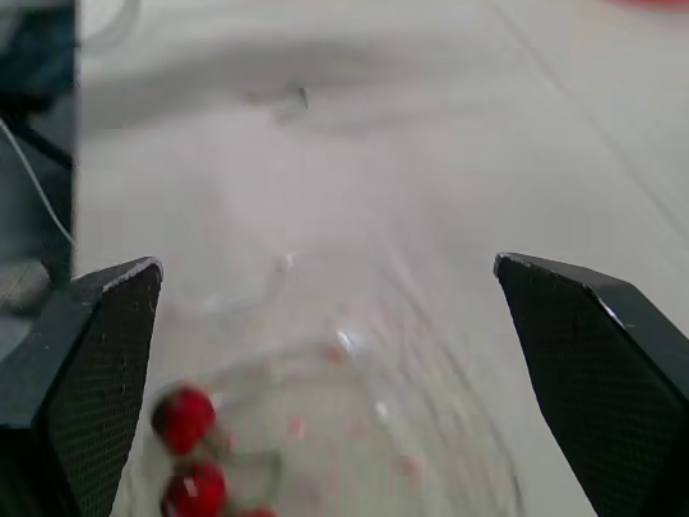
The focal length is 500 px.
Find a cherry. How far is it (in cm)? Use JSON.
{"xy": [193, 499], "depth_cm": 23.6}
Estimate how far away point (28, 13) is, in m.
0.839
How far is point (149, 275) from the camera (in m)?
0.095
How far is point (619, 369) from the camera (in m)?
0.066
